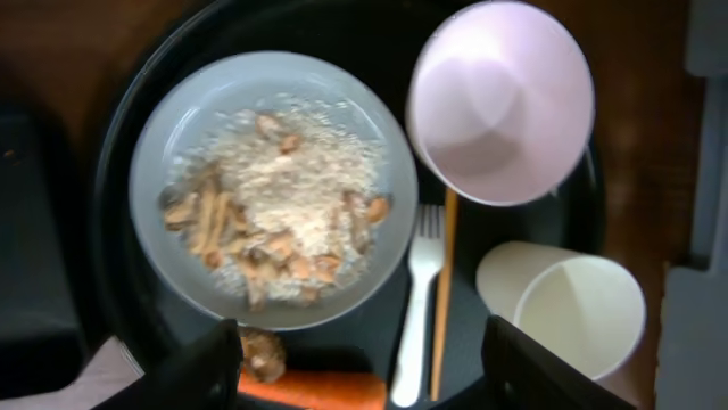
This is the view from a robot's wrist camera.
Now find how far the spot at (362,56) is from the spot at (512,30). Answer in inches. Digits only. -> 3.9
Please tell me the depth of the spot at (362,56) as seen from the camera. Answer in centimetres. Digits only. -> 26.2
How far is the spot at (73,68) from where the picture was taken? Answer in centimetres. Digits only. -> 24.7
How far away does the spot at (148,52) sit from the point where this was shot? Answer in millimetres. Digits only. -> 231
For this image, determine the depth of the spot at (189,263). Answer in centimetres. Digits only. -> 25.7
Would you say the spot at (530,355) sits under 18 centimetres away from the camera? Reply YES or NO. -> YES
